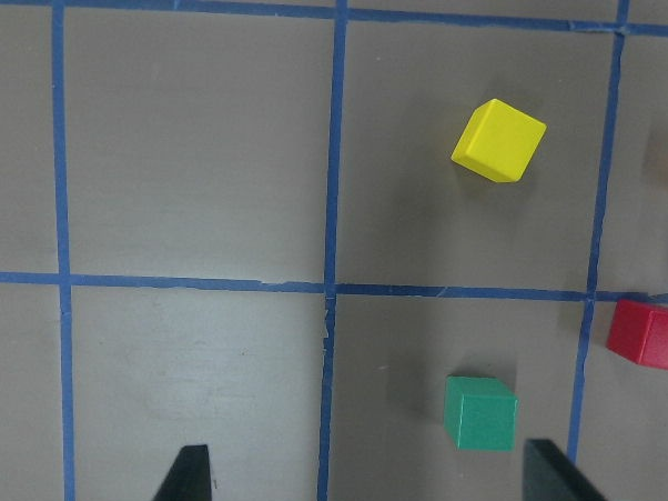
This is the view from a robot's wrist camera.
Q: The green block located at column 481, row 406: nearer than 200 mm to the end effector's fingertips?
A: No
Q: How far is it from the fingertips to the red block located at column 641, row 338 in mm? Use a full sentence.
A: The red block located at column 641, row 338 lies roughly 382 mm from the fingertips.
